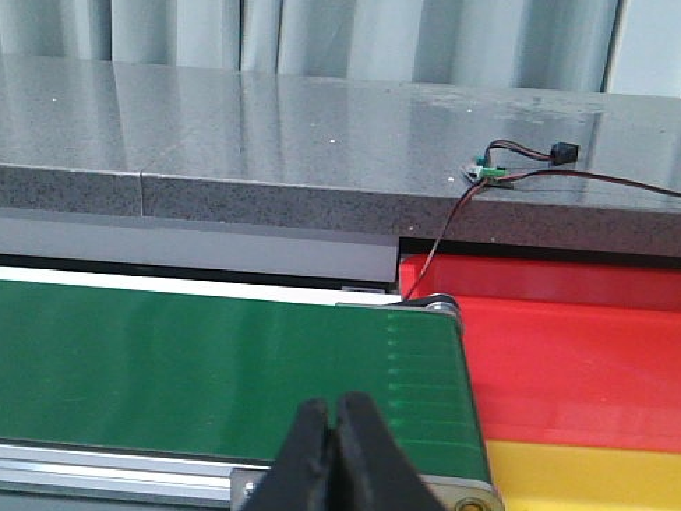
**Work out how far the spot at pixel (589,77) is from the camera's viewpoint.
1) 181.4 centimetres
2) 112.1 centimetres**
2) 112.1 centimetres

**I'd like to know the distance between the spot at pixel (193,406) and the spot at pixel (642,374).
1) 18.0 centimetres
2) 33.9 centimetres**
2) 33.9 centimetres

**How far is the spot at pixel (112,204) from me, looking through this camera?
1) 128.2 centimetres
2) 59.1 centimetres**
2) 59.1 centimetres

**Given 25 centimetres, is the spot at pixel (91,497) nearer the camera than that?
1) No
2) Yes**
1) No

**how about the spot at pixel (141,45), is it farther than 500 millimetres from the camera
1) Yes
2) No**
1) Yes

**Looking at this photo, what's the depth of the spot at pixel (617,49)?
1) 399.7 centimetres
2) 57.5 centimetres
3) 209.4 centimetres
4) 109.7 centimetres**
4) 109.7 centimetres

